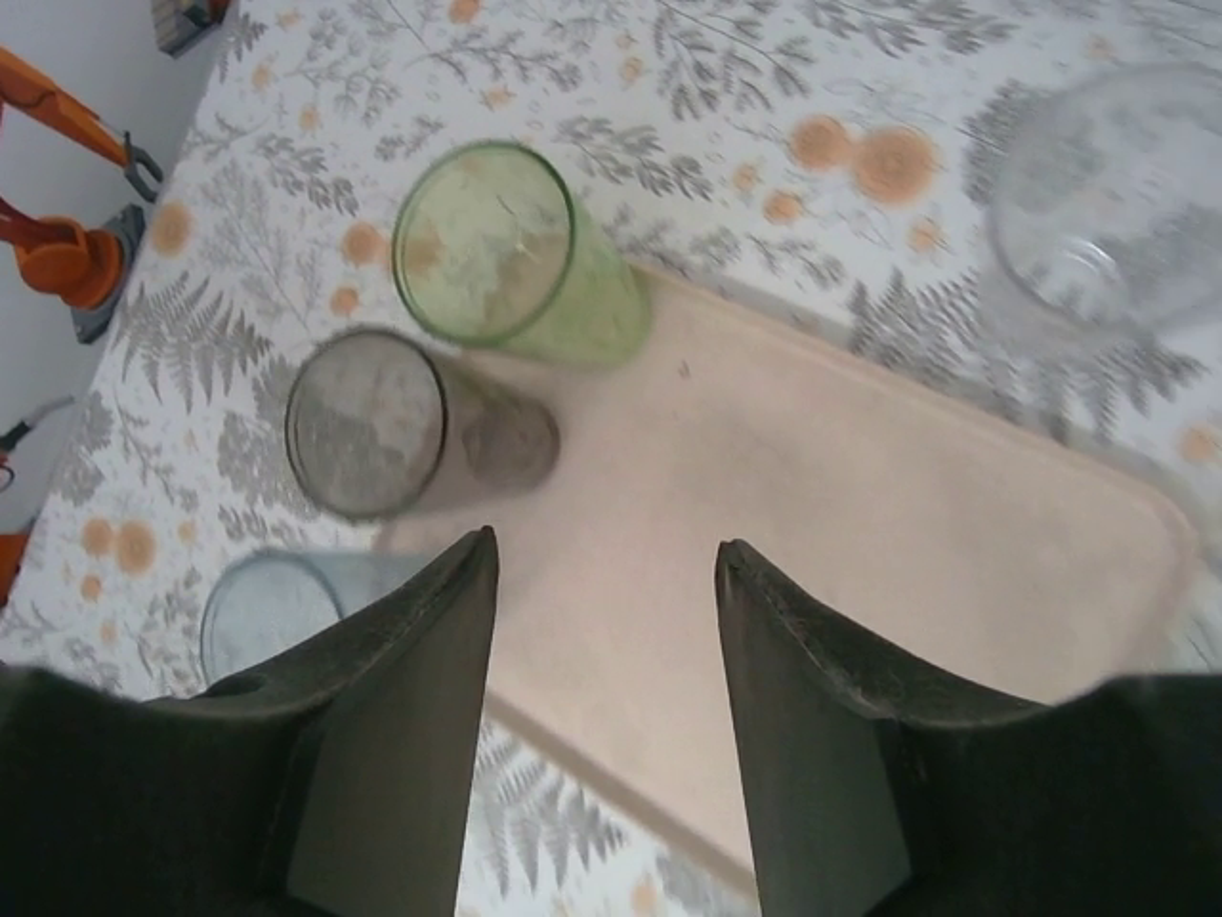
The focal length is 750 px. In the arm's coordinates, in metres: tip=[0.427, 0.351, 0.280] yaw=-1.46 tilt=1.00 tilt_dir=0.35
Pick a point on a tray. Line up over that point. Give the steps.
Tray: pixel (860, 497)
Spot straight below the gripper: (780, 535)
Offset right in the picture ≈ 0.039 m
Offset up in the picture ≈ 0.020 m
Picture right, in the arm's axes = (cos(yaw), sin(yaw)) = (cos(-1.46), sin(-1.46)) = (0.111, -0.994)
Picture up, in the arm's axes = (-sin(yaw), cos(yaw)) = (0.994, 0.111)
Move = offset right × picture right + offset up × picture up = 0.039 × (0.111, -0.994) + 0.020 × (0.994, 0.111) = (0.024, -0.037) m
New position = tip + move = (0.427, 0.351) + (0.024, -0.037) = (0.451, 0.314) m
Distance to move = √(0.024² + (-0.037)²) = 0.044 m
Already lined up (within 0.02 m)? 0.044 ≥ 0.02, so no
